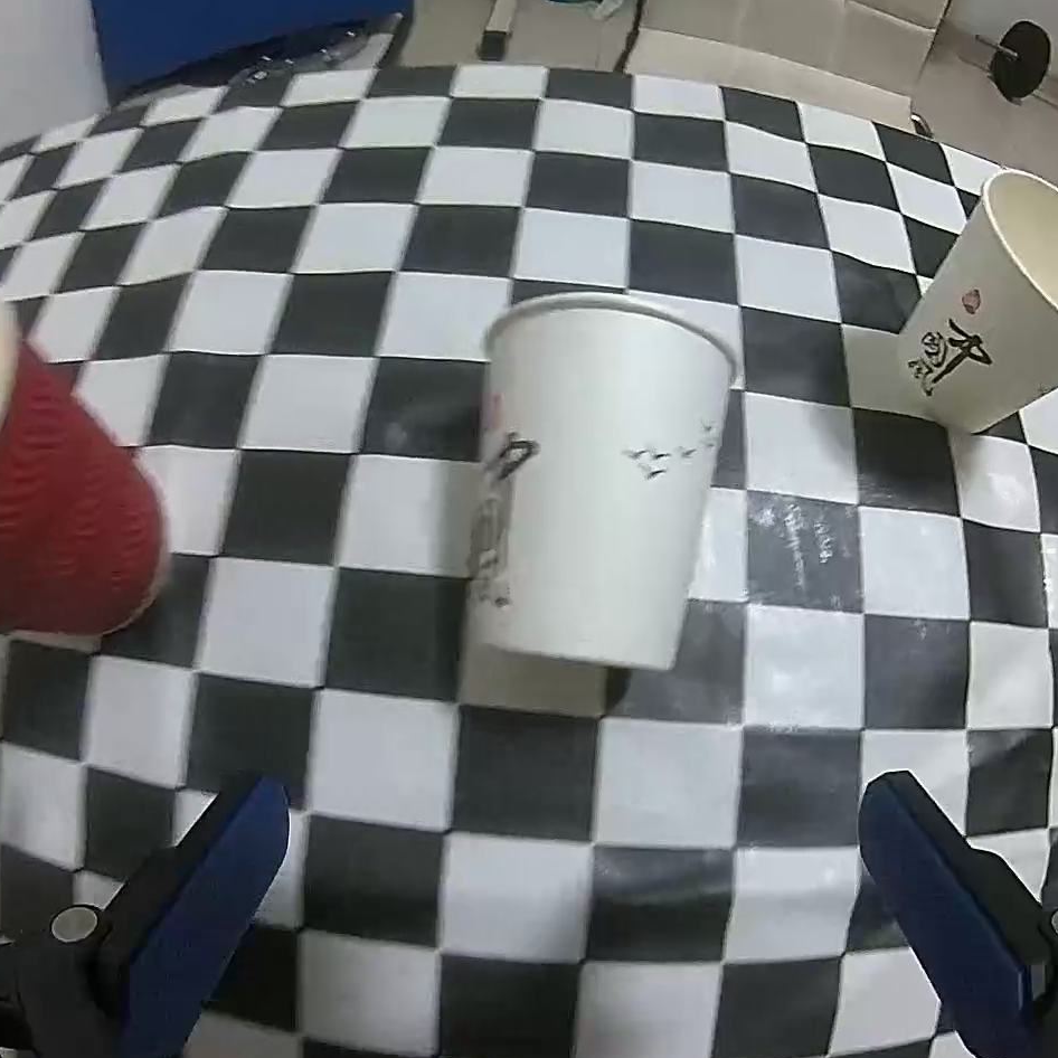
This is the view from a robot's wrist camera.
(1) Would light from a torch held at the white paper cup at (x=605, y=393) have to travel right or left across the picture to reach the red ribbed paper cup at (x=2, y=479)?
Solution: left
(2) Would the red ribbed paper cup at (x=2, y=479) need a longer hook than the white paper cup at (x=605, y=393) to pull it in to the camera?
Solution: no
(3) Of the two ends of the x-interval covering the white paper cup at (x=605, y=393) and the red ribbed paper cup at (x=2, y=479), which, left or right, is set by the red ribbed paper cup at (x=2, y=479)?
Solution: left
(4) Pulled directly away from the camera, would the white paper cup at (x=605, y=393) lead the way ahead of the red ribbed paper cup at (x=2, y=479)?
Solution: yes
